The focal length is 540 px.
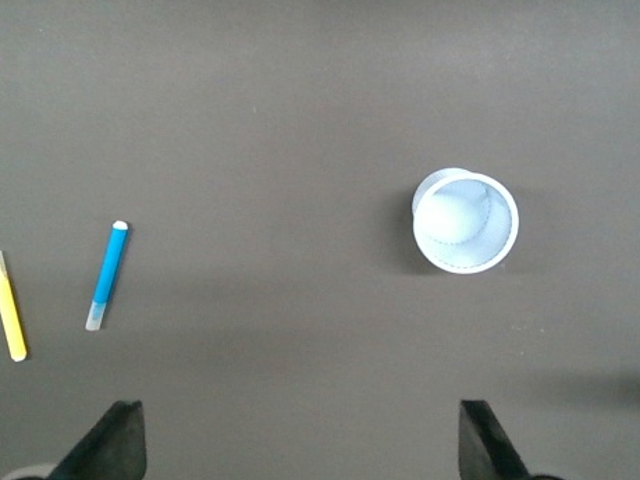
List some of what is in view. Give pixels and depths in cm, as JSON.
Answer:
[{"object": "pale blue cup", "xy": [464, 223], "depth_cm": 55.3}, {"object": "blue marker", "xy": [107, 274], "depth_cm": 60.4}]

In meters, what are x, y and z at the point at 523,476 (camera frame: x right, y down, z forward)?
(0.043, 0.050, 0.114)

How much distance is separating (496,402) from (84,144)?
1.766 feet

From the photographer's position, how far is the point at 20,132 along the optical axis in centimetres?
58.6

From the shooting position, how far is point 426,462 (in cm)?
62.8

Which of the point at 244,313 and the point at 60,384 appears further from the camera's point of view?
the point at 60,384

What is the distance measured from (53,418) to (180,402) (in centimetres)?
16.2

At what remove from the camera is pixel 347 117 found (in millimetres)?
554

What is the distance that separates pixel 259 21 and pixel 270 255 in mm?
244

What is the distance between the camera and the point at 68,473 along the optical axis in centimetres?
11.7

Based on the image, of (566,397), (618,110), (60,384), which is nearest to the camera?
(618,110)

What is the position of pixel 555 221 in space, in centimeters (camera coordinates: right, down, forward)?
(24.7, -1.9, 55.8)

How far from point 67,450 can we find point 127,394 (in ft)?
0.373

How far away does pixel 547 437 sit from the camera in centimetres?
61.0

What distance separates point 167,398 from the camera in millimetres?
639

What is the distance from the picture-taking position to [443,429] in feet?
2.027

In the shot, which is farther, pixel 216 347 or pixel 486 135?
pixel 216 347

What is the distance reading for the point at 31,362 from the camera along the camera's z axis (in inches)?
25.38
